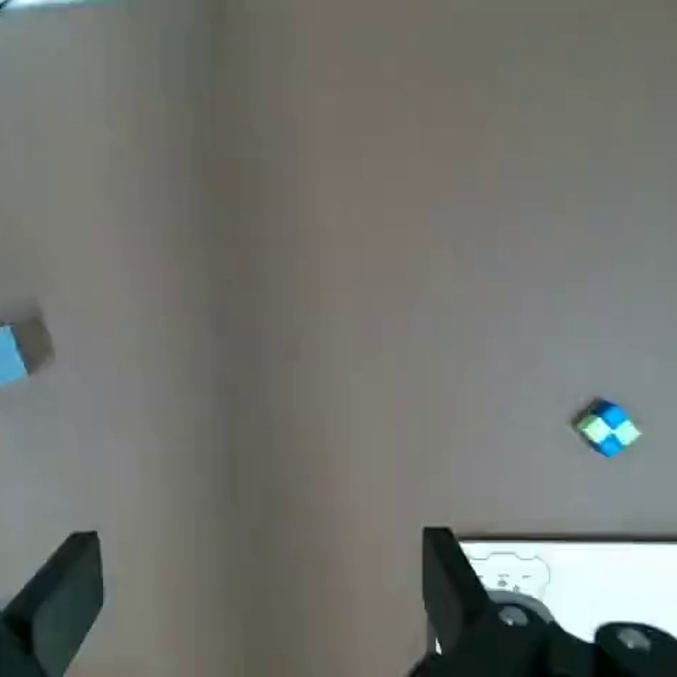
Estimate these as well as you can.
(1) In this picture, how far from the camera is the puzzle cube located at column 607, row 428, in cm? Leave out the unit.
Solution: 54.6
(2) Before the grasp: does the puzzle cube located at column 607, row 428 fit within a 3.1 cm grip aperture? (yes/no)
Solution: No
